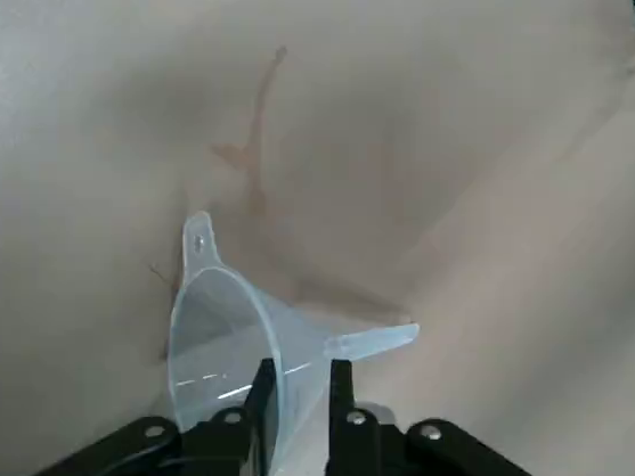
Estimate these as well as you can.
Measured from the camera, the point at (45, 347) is 0.19 metres away.
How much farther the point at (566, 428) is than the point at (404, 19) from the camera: 0.15 metres.
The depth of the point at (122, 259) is 0.19 metres.
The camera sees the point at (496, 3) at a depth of 0.22 metres.
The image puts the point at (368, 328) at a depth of 0.25 metres.
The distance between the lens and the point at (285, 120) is 0.20 metres.
